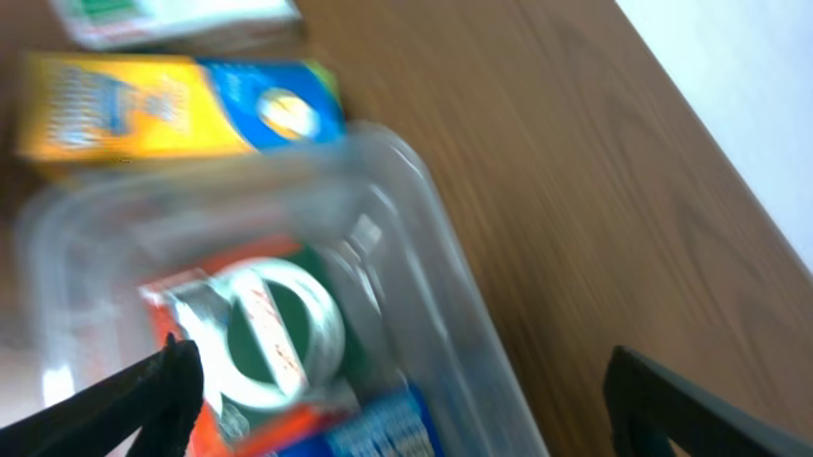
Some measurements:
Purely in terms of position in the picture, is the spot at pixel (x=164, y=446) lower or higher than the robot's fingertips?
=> lower
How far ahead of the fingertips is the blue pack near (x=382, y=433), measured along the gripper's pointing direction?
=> about 6.0 cm
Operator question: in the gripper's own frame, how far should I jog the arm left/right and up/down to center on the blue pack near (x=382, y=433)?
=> 0.9 cm to the left, 9.3 cm down
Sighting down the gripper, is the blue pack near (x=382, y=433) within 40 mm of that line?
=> no
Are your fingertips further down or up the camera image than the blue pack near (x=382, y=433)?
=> up
